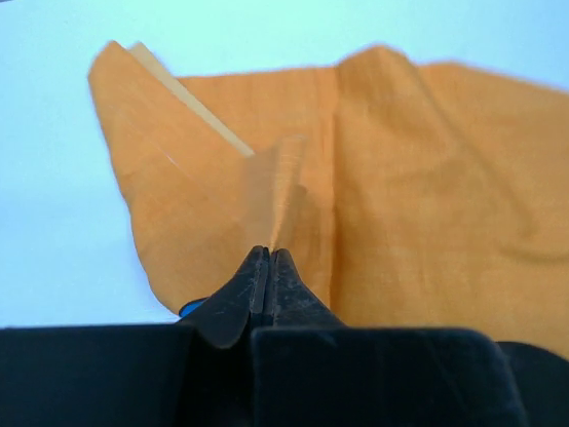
Judging by depth only, is point (351, 323) nearer to the viewer than point (200, 145)? yes
Tell me how far into the scene point (549, 91) sits, measured from the camera. Tell me briefly. 351 mm, roughly.
Give me the direct distance from point (549, 91) to point (351, 323). Tell me briefly. Around 271 mm, point to point.
What's the z-distance of point (404, 203) from the camera? Answer in a sentence. The depth is 324 mm.
Depth reading at point (377, 52)? Answer in a sentence. It's 372 mm away.
